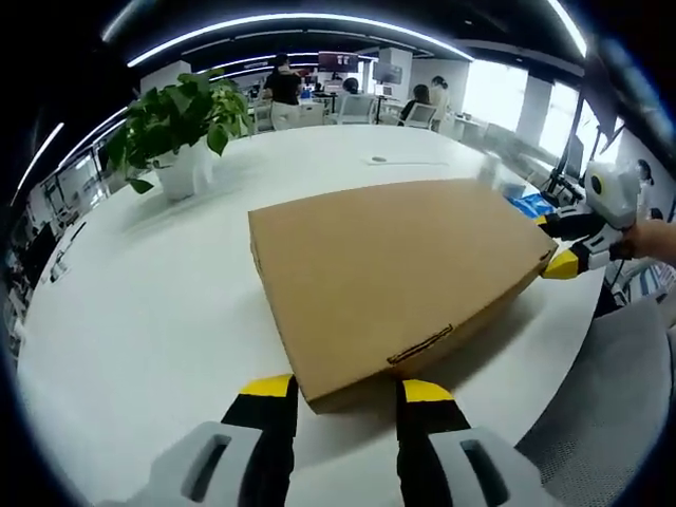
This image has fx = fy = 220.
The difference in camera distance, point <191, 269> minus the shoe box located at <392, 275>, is twelve centimetres.
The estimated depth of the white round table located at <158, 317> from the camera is nineteen centimetres.
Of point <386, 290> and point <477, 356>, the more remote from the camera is point <477, 356>.
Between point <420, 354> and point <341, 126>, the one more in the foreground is point <420, 354>.
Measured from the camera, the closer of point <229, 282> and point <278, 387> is point <278, 387>.
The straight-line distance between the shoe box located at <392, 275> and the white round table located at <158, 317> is twenty-seven centimetres.
